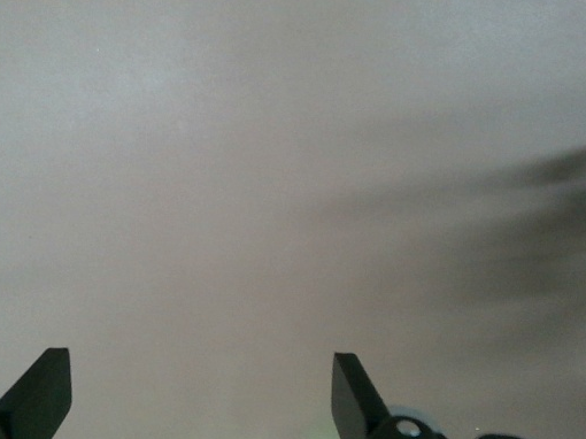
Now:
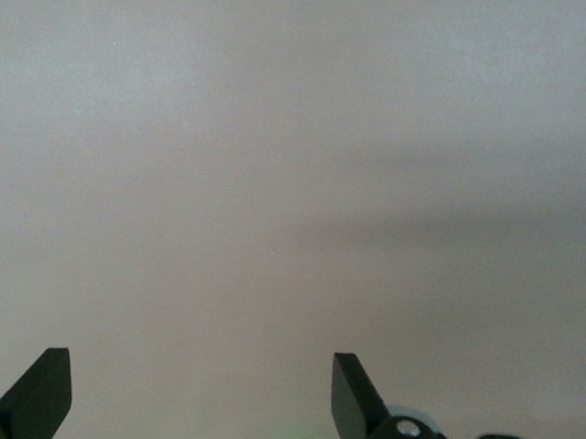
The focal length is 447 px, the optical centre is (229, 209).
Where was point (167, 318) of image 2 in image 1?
[186, 326]
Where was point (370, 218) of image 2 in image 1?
[385, 201]
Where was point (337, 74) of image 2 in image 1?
[333, 53]
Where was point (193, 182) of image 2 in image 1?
[196, 183]
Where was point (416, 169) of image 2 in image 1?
[429, 143]
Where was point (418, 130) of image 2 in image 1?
[427, 102]
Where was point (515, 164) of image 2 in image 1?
[536, 126]
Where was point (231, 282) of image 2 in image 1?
[247, 282]
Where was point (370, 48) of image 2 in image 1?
[366, 21]
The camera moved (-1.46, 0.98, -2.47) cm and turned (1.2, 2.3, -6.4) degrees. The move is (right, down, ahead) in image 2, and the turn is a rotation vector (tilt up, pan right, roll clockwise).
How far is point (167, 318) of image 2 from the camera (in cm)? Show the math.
Match in image 1: (186, 326)
Lens distortion: small
Corrected for the turn = (186, 326) rotated by (-1.2, -2.3, 6.4) degrees = (154, 330)
Shift in x = 154 - 167 = -13 px
Pixels from centre = 154 - 229 = -75 px
Depth = (focal length * move right - pixels from centre * move ahead) / shift = (447 * (-1.46) - (-75) * (-2.47)) / (-13) = (-652.62 - 185.25) / (-13) = -837.87 / (-13) = 64.5 cm
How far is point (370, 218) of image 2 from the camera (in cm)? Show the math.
Match in image 1: (385, 201)
Lens distortion: small
Corrected for the turn = (385, 201) rotated by (-1.2, -2.3, 6.4) degrees = (365, 227)
Shift in y = 227 - 218 = 9 px, too small to triangulate
Estimated depth ≈ 59.9 cm
